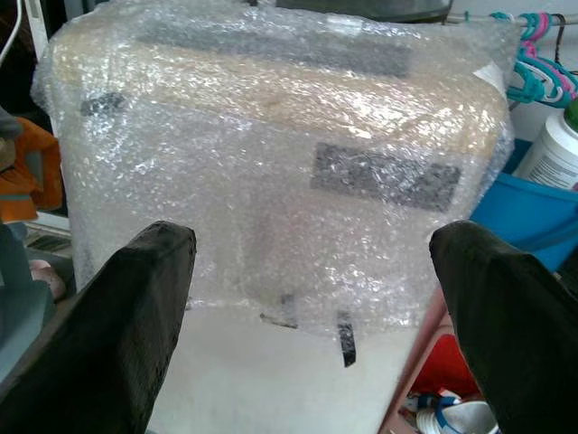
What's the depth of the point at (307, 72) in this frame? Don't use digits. thirty-two centimetres
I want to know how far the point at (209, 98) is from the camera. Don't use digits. thirty-four centimetres
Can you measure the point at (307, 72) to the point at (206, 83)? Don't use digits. nine centimetres
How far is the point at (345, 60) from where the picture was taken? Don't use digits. thirty-three centimetres
